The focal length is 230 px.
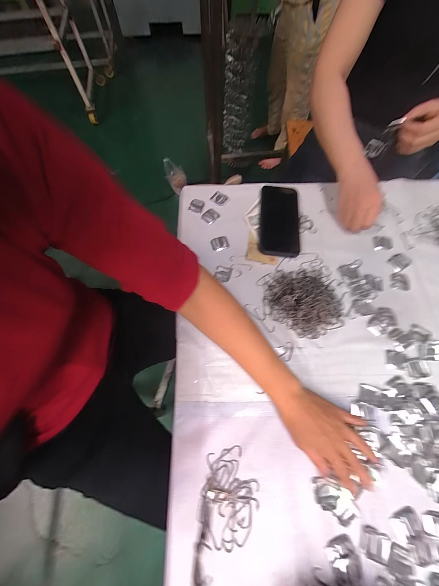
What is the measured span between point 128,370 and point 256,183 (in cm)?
48.3

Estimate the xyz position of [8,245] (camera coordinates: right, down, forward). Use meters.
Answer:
(-0.146, -0.033, 0.159)

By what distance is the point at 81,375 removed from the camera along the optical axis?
332 millimetres

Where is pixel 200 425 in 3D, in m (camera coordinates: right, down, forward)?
(-0.029, 0.199, 0.344)

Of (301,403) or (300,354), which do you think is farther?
(300,354)

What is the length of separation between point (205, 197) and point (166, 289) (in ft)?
1.00

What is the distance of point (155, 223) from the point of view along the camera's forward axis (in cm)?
25.1

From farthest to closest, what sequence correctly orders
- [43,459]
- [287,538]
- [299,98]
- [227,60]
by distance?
[299,98], [227,60], [43,459], [287,538]

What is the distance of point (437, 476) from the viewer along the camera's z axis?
320 millimetres

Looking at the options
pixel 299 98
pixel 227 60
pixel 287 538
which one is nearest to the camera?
pixel 287 538

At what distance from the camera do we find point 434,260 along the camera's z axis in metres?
0.46

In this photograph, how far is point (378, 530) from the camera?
30.2 centimetres

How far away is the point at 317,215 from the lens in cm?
49.2

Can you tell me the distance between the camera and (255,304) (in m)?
0.42

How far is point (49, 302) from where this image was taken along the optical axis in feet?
0.69

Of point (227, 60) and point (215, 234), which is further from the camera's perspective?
point (227, 60)

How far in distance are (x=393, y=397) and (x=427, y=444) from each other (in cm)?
7.0

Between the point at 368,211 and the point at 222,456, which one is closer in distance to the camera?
the point at 222,456

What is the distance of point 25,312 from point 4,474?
0.24m

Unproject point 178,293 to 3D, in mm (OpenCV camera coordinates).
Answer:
(-50, 1, 277)

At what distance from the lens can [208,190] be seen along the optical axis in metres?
0.50

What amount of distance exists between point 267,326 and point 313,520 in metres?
0.26

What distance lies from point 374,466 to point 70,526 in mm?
1208
